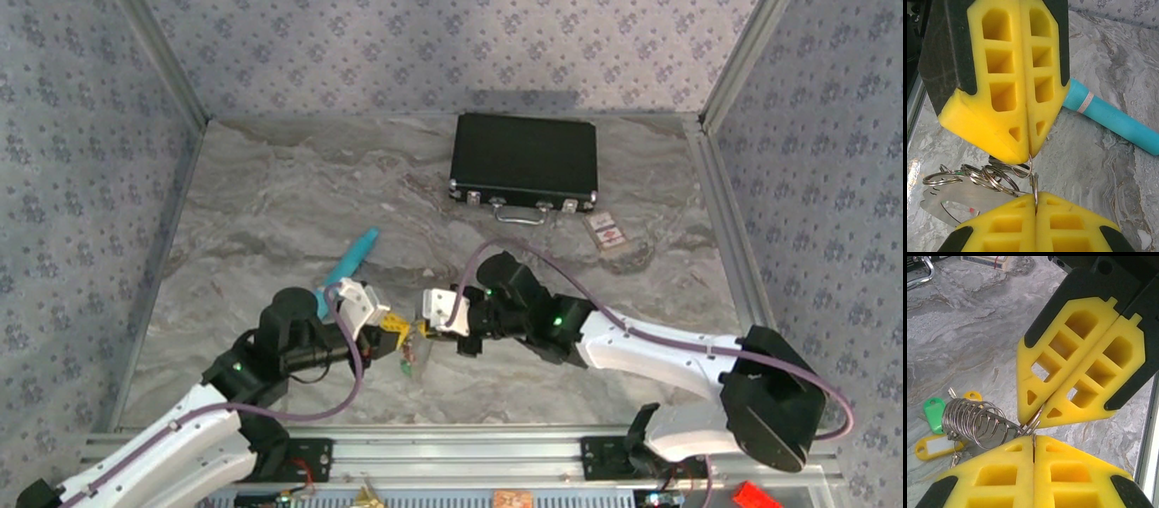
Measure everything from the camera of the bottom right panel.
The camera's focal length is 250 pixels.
Which side of the fingers is the green tag located at (934, 413) on, and how far over? Reply in plain English.
Answer: Taken left-right from the claw, the green tag located at (934, 413) is located 4 inches to the left.
Along the approach vector, what's the offset from the TCP to the green tag located at (934, 413)? Reply in plain English.
Answer: Along the gripper's pointing direction, the green tag located at (934, 413) lies ahead of the fingertips by 5 inches.
